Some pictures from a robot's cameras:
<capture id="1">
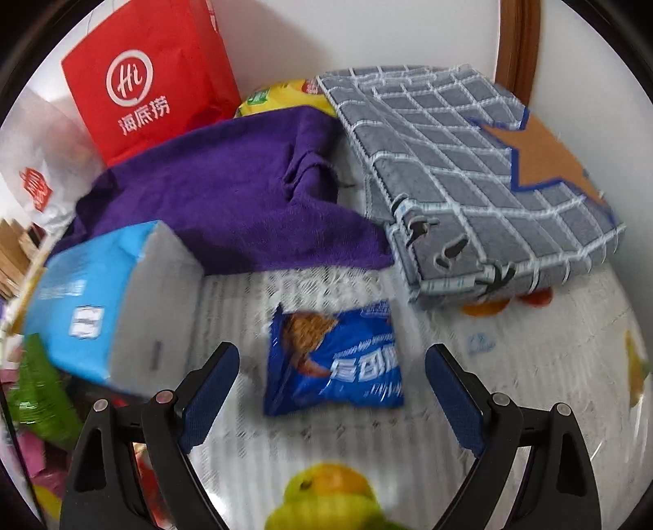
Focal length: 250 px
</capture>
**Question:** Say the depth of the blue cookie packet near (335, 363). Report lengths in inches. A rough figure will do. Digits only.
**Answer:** 4

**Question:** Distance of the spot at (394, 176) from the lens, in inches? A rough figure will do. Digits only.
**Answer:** 5

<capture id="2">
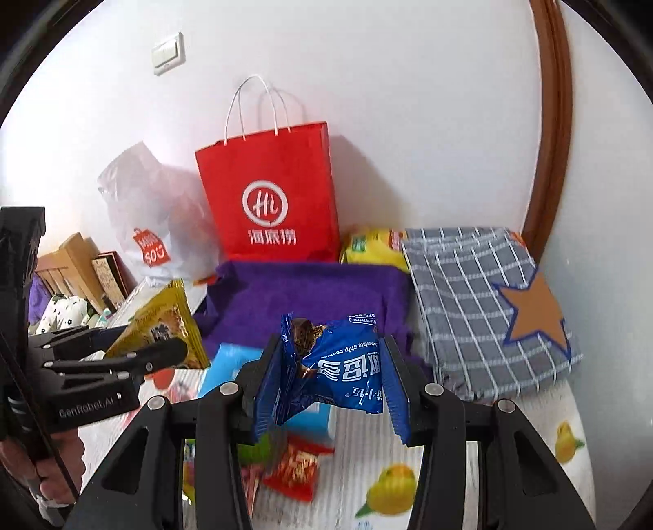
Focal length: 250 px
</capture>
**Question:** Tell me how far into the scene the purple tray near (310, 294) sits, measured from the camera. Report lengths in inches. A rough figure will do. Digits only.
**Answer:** 17

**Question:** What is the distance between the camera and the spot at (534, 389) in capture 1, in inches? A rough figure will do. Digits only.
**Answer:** 4

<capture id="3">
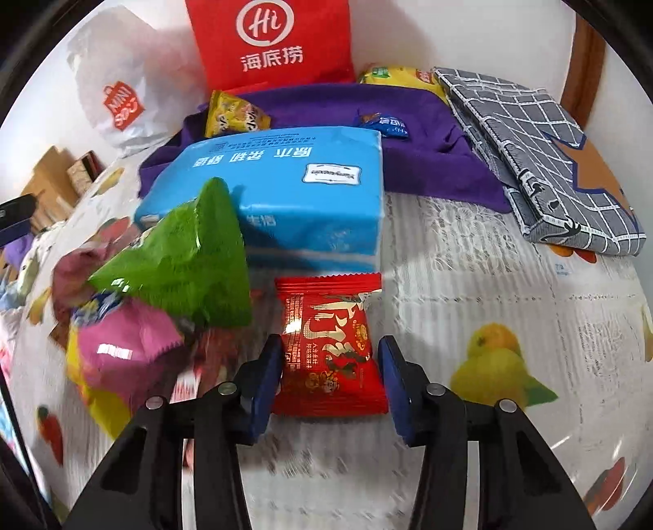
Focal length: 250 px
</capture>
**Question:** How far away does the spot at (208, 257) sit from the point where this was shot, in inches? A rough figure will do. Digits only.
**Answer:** 4

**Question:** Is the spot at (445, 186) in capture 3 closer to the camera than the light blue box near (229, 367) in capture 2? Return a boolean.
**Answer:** True

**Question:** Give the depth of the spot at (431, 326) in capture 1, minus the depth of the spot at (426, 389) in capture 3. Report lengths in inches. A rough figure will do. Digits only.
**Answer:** 2

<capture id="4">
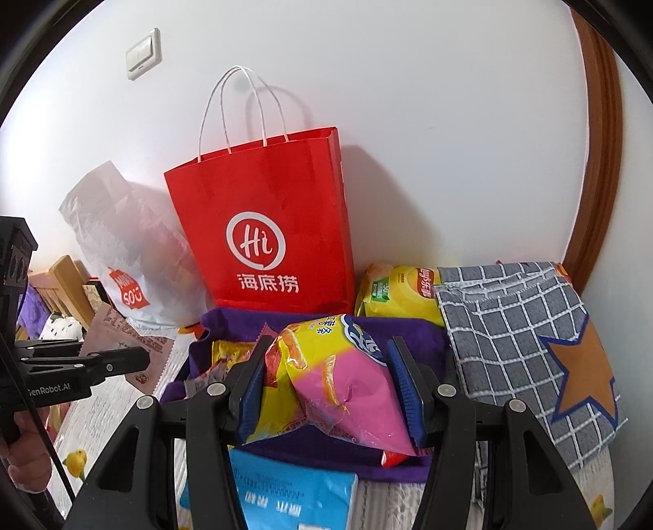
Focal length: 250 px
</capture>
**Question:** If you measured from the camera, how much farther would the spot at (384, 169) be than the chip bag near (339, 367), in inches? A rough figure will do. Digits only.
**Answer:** 10

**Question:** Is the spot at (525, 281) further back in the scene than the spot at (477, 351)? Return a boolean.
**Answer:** True

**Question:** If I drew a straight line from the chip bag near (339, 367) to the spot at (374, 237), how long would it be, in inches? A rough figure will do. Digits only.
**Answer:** 13

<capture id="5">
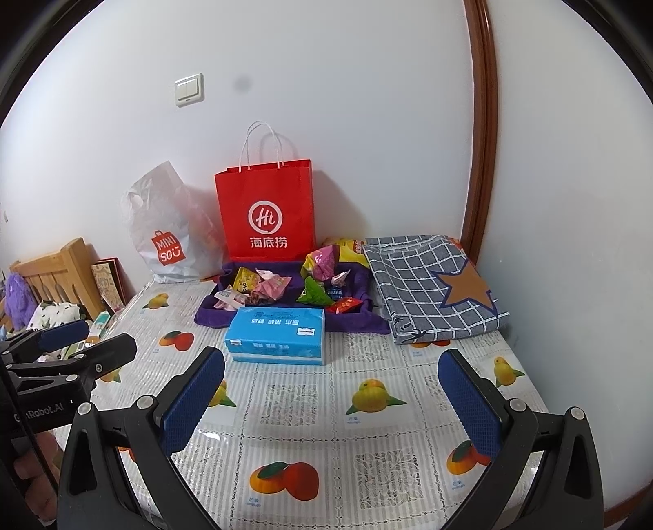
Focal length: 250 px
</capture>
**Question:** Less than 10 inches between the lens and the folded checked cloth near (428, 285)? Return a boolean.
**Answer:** False

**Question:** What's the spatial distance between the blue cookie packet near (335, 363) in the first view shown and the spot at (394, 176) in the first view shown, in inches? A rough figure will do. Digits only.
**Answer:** 4

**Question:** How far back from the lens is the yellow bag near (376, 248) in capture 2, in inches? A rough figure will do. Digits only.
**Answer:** 18

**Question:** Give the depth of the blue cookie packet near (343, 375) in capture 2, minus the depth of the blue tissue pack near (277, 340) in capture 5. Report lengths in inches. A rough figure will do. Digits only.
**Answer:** -10

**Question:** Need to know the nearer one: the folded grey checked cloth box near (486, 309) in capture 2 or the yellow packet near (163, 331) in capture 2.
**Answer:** yellow packet

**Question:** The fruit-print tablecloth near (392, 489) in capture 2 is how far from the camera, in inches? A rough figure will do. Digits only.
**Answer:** 7

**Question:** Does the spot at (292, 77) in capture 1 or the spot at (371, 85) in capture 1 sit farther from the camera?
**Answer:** spot at (292, 77) in capture 1

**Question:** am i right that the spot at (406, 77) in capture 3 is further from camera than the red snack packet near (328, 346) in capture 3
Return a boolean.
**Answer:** True

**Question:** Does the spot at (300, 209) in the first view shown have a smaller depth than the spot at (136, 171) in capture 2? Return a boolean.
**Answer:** True

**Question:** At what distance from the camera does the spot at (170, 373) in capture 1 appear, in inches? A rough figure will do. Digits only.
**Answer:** 4

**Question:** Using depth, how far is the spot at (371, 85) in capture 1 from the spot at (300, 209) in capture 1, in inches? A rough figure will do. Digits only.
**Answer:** 10

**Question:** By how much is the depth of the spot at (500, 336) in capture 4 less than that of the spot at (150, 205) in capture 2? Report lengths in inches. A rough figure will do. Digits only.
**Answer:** 3

